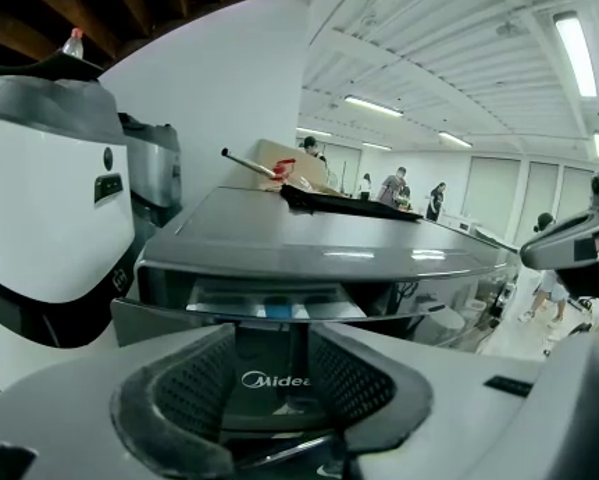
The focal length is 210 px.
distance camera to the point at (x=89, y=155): 26.0 cm
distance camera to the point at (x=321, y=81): 284.6 cm
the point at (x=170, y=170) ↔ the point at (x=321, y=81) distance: 312.1 cm
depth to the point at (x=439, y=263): 21.3 cm
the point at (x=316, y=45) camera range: 188.5 cm
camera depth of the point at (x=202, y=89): 111.2 cm
